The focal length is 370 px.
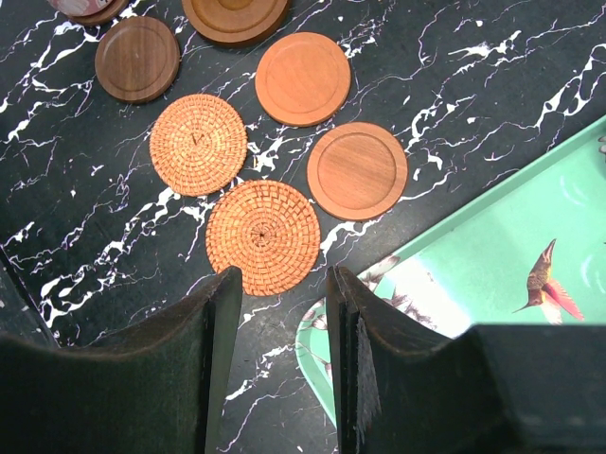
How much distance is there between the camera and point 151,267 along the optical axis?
35.9cm

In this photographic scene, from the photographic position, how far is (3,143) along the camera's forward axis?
39.1 centimetres

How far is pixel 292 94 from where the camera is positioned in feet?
1.133

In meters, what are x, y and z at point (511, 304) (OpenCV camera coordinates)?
(0.174, 0.062, 0.309)

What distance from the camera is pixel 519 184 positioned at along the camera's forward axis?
12.36 inches

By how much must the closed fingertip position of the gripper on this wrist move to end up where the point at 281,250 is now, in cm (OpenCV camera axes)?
(-1.2, 0.1, 18.8)

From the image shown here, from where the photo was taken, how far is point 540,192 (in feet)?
1.026

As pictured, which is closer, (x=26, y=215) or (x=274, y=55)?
(x=274, y=55)

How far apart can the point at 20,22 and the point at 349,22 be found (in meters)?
0.354

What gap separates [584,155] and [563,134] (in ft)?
0.080

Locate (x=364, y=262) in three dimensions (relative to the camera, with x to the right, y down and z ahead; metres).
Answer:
(0.054, 0.028, 0.332)

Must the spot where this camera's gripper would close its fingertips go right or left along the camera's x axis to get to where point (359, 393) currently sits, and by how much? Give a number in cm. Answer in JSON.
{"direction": "right", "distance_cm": 2.1}

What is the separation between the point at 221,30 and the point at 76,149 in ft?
0.624

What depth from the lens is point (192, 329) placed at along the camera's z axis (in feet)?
0.272

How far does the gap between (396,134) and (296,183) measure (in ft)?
0.330

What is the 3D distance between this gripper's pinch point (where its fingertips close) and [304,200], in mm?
194

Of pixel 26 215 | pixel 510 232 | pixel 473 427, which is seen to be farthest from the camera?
pixel 26 215

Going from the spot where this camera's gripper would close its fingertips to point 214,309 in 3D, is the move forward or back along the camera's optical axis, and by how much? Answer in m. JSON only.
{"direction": "back", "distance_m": 0.047}

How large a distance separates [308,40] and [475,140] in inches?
7.04

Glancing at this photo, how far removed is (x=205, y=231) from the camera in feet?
1.160

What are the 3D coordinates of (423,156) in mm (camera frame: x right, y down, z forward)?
(107, -66, 332)

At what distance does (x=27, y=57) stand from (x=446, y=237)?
46.6cm

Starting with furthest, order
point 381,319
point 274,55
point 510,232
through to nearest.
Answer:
point 274,55
point 510,232
point 381,319

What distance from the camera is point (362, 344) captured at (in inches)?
3.19

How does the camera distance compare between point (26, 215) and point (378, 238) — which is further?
point (26, 215)

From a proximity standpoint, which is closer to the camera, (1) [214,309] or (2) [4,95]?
(1) [214,309]

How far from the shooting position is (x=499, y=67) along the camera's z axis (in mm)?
329
